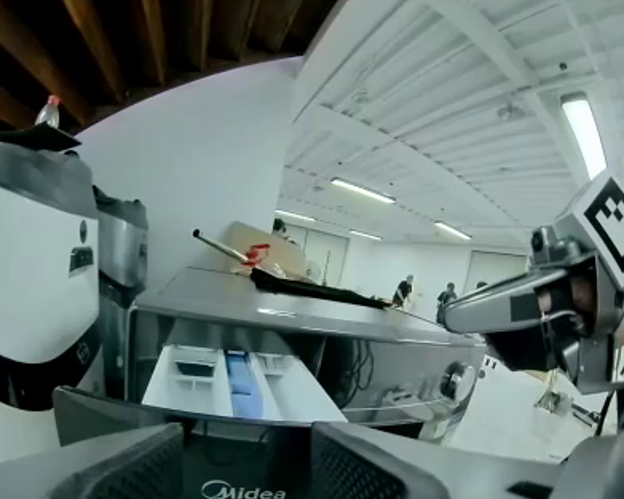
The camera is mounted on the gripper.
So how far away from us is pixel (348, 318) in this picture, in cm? 33.6 cm
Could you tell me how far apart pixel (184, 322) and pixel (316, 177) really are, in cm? 407.2 cm
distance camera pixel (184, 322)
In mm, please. 195 mm
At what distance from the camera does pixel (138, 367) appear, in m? 0.174 m
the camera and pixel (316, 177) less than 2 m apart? no
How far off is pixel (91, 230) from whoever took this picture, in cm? 45.5 cm
